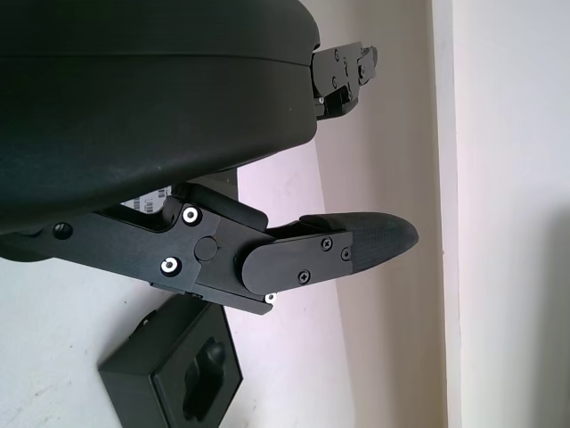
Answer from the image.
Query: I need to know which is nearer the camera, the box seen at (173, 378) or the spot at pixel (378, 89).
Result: the box seen at (173, 378)
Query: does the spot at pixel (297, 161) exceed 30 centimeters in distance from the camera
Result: yes
